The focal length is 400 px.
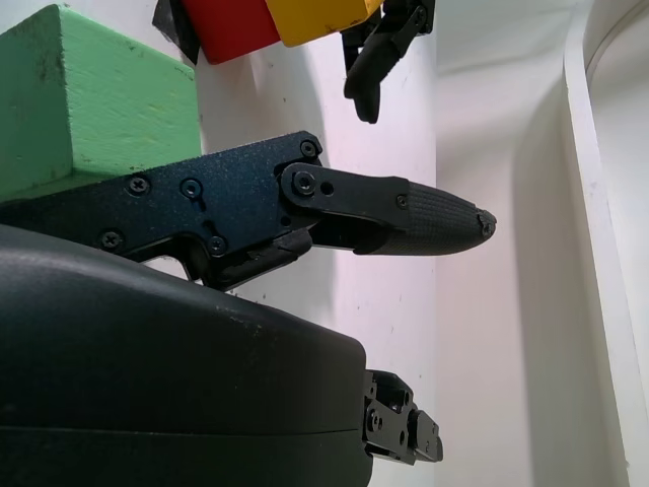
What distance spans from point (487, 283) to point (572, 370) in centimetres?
17.9

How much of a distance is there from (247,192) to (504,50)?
931mm

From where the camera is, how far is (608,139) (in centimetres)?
70.7

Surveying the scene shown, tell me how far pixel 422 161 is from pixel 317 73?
350mm

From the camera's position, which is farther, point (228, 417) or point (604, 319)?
point (604, 319)

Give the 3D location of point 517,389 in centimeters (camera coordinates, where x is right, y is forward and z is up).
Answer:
(28.7, 61.6, -22.5)

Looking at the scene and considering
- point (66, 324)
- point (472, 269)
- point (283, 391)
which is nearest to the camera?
point (66, 324)

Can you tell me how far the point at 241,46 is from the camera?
206mm

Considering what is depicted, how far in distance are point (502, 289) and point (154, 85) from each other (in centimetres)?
65.6

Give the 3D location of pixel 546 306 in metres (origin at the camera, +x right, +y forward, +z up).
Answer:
(0.344, 0.639, -0.101)

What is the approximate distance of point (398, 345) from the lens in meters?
0.458

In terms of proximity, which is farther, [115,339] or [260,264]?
[260,264]

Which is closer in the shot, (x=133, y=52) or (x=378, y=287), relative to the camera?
(x=133, y=52)

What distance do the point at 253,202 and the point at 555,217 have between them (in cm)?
72.1

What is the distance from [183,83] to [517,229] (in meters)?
0.676

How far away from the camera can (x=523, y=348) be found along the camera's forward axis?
2.070 feet

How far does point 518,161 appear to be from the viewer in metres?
0.744

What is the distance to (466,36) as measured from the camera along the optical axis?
881 millimetres

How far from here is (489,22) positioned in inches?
34.28

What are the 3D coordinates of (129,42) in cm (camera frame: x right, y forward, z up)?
(-6.2, 12.0, 6.2)

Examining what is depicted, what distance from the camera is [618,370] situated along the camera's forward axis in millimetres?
487

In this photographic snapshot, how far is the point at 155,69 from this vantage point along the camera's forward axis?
12.8 cm

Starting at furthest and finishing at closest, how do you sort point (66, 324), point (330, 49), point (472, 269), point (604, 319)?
point (472, 269) → point (604, 319) → point (330, 49) → point (66, 324)
